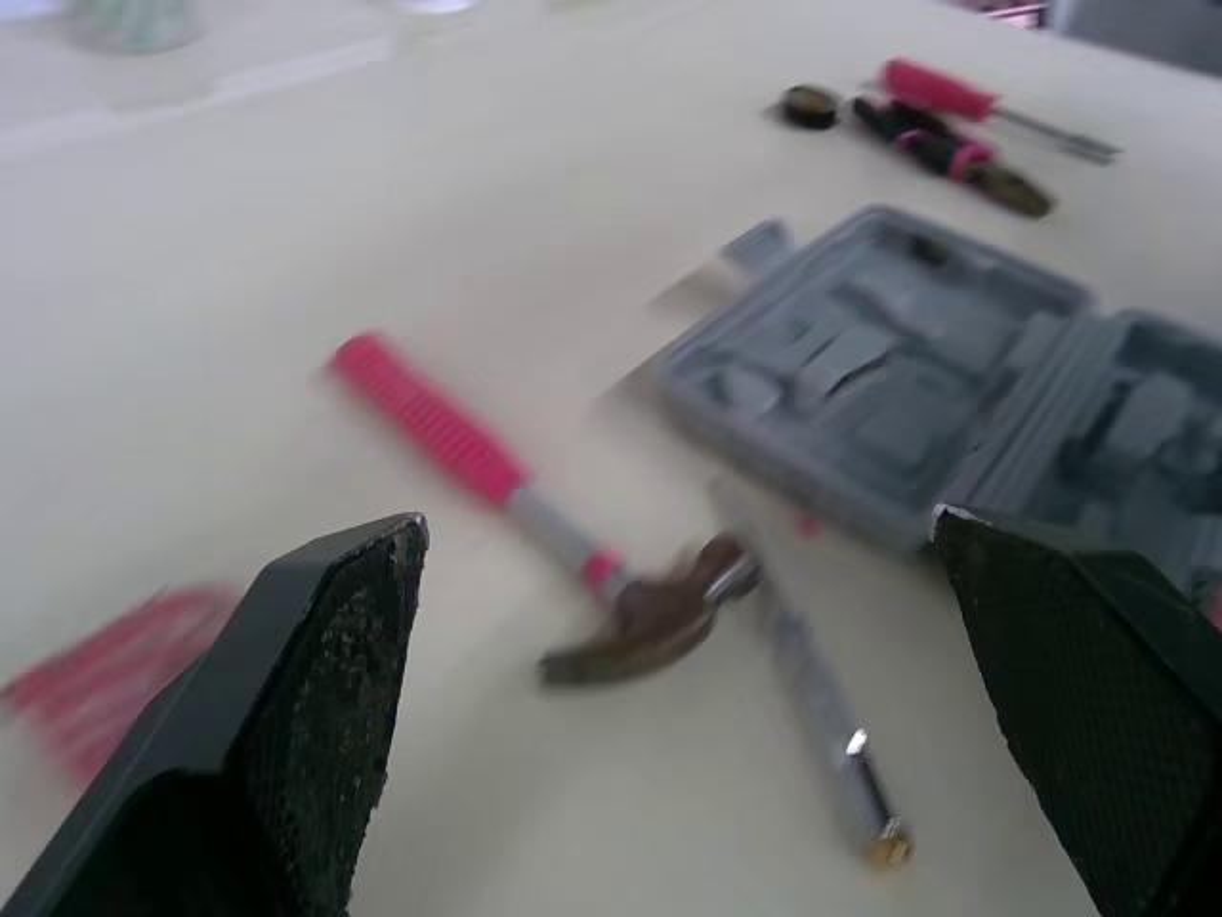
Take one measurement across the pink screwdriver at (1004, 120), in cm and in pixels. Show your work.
Physical span ≈ 17.2 cm
Opposite edges: (882, 71), (1109, 162)
Span in the image = √((1109 − 882)² + (162 − 71)²) = 245 px
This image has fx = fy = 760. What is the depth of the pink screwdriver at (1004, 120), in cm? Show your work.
Depth = focal length × physical span / span in the image = 760 × 17.2 / 245 = 53.4 cm
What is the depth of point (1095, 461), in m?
0.273
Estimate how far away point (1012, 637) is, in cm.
8.5
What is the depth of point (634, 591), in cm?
22.6
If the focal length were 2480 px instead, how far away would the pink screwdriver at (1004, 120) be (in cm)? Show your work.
Depth = focal length × physical span / span in the image = 2480 × 17.2 / 245 = 174.1 cm
